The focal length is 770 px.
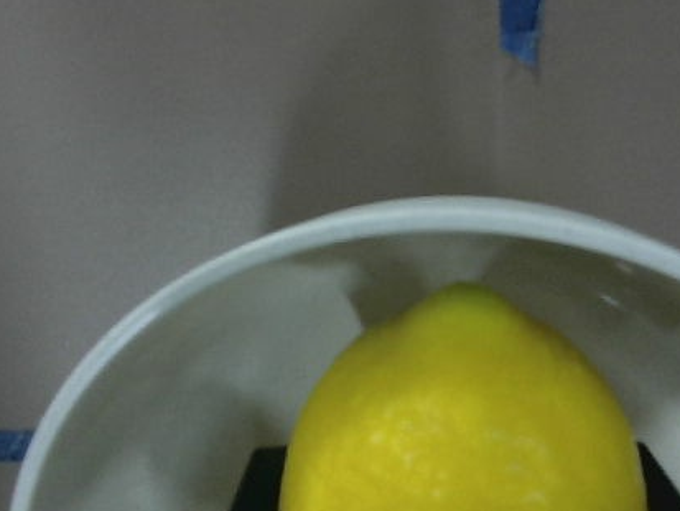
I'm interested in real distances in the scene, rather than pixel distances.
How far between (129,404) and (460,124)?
0.089m

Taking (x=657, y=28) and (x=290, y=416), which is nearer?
(x=657, y=28)

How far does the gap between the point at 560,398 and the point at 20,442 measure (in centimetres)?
16.6

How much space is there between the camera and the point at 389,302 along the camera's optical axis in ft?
0.570

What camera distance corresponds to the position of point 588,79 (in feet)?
0.522

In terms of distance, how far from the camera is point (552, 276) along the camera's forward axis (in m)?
0.163

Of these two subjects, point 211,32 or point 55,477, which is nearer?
point 55,477

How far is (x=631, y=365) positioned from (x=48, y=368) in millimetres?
147

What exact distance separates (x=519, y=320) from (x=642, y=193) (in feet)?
0.210

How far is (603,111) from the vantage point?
16.1 cm

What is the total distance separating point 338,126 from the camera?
17.3cm

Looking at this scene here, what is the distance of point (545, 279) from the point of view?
0.163 meters

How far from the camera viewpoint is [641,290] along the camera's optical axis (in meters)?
0.159

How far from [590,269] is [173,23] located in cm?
10.7

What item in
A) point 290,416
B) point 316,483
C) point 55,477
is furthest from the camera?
point 290,416

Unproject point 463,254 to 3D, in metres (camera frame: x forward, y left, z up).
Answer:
(0.163, -0.026, 0.000)

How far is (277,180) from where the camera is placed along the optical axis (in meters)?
0.180

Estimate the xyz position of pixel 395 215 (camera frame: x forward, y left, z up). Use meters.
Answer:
(0.104, -0.008, 0.006)

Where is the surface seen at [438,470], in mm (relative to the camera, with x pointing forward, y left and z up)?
(102, -13, -28)

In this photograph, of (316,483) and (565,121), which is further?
(565,121)

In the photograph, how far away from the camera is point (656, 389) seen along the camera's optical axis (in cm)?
17.1

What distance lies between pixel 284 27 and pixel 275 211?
0.140ft

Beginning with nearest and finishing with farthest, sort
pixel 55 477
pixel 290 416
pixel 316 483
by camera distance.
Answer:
pixel 316 483, pixel 55 477, pixel 290 416
